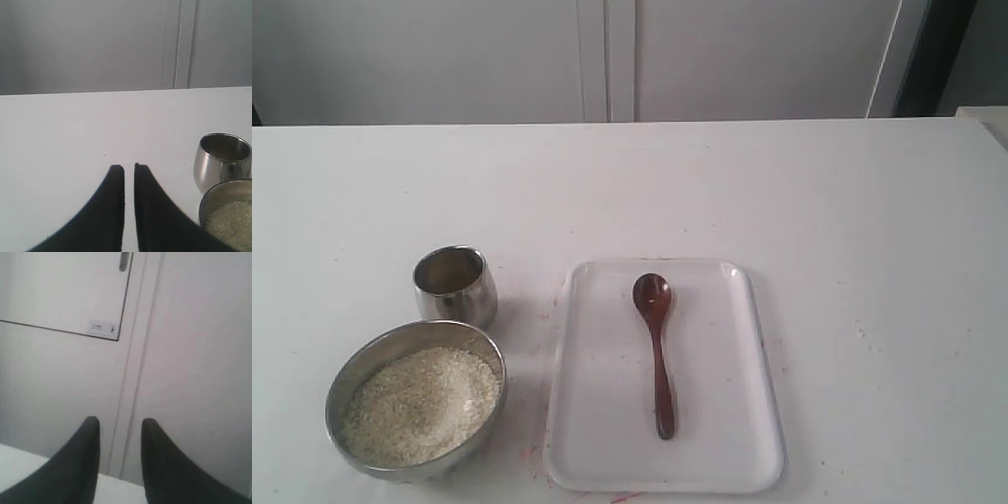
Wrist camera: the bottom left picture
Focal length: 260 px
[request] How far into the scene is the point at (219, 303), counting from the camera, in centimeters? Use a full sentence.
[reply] The point at (219, 303) lies at roughly 100.6 cm from the camera.
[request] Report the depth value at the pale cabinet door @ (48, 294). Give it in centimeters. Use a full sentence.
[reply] The camera sees the pale cabinet door @ (48, 294) at a depth of 114.3 cm.
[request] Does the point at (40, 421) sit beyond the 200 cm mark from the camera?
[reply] no
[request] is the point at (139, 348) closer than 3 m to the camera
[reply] yes
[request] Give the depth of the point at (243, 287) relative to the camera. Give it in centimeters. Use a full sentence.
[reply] From where the picture was taken, the point at (243, 287) is about 97.6 cm away.
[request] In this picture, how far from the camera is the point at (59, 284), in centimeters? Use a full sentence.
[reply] The point at (59, 284) is at a depth of 112.0 cm.
